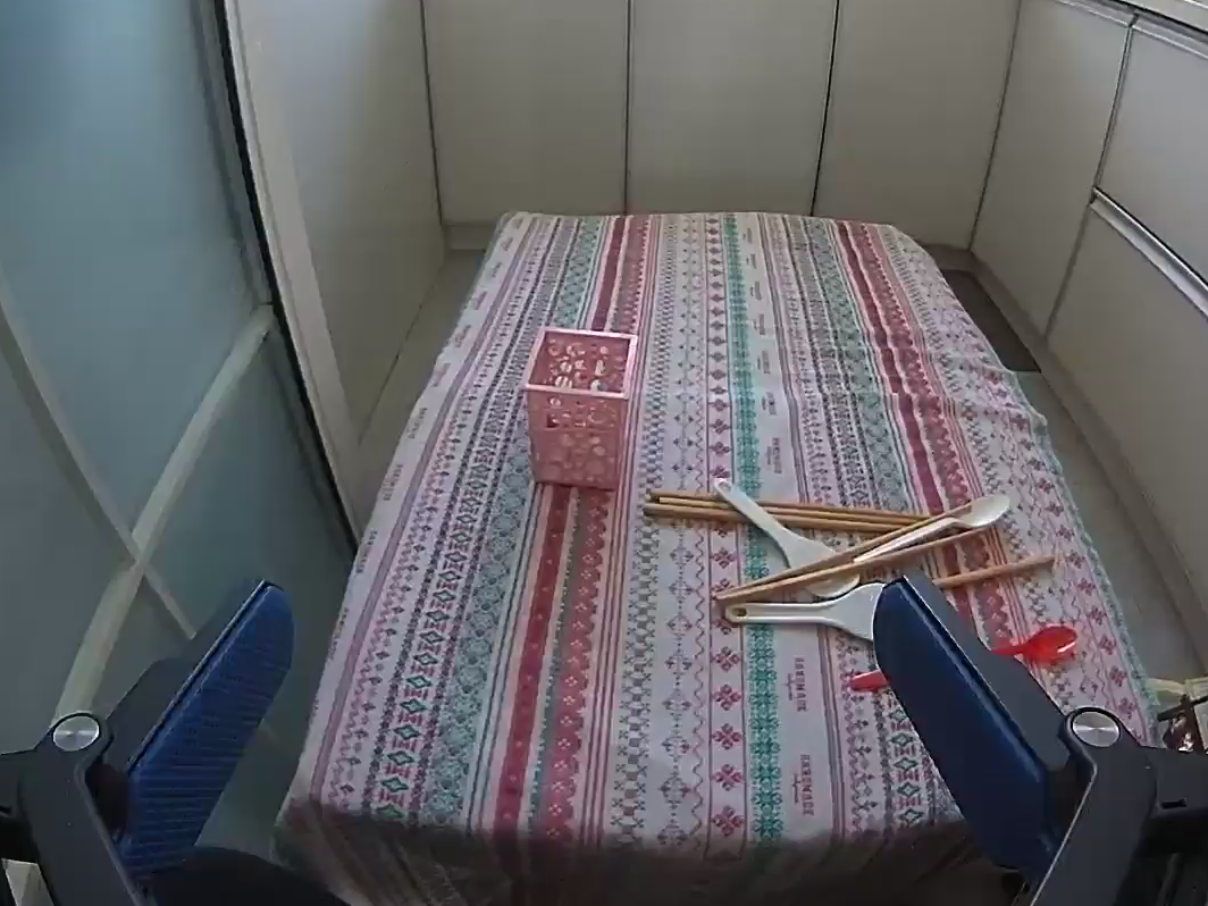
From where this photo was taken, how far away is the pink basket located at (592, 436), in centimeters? 51.4 centimeters
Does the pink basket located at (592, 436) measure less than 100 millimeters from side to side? yep
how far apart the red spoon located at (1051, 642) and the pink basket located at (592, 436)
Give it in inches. 15.2 inches
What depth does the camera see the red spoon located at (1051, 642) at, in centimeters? 40.7 centimeters
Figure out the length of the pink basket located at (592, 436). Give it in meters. 0.119 meters
